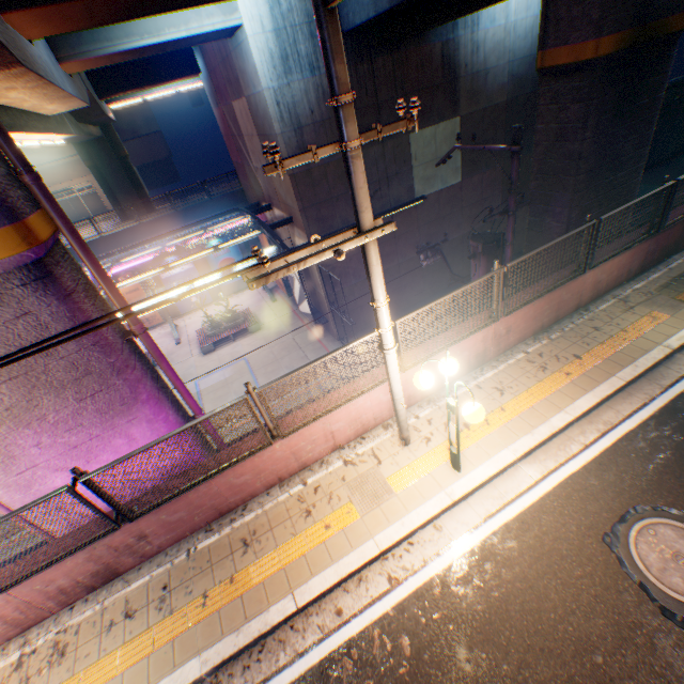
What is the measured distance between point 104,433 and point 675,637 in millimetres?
8580

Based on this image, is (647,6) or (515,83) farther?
(515,83)

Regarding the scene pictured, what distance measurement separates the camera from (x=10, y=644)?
17.1ft

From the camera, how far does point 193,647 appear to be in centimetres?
470

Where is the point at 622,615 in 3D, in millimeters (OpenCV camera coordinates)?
(3413, 3322, 4160)

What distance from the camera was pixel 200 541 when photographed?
5859 mm

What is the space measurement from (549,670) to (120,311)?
6184 mm

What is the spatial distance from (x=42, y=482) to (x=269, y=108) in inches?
538

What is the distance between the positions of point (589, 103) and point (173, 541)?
40.5 feet

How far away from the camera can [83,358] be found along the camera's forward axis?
17.8 feet

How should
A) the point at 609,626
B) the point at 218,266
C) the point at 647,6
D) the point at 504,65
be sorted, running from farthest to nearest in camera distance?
1. the point at 218,266
2. the point at 504,65
3. the point at 647,6
4. the point at 609,626

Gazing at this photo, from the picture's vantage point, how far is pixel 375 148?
614 inches

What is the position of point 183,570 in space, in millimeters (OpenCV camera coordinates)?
(-2576, 3703, 5551)

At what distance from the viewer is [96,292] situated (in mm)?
6035

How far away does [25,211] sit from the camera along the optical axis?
452 centimetres

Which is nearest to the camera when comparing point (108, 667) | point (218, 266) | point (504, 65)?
point (108, 667)

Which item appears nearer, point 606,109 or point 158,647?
point 158,647

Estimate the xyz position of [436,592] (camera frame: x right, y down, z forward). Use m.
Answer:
(1.31, 3.48, 4.75)

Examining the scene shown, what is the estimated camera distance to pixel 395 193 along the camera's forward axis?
674 inches

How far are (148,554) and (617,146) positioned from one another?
13635 mm

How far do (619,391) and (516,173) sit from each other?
5369mm

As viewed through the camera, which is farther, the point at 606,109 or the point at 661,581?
the point at 606,109

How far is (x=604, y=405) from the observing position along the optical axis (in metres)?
6.38
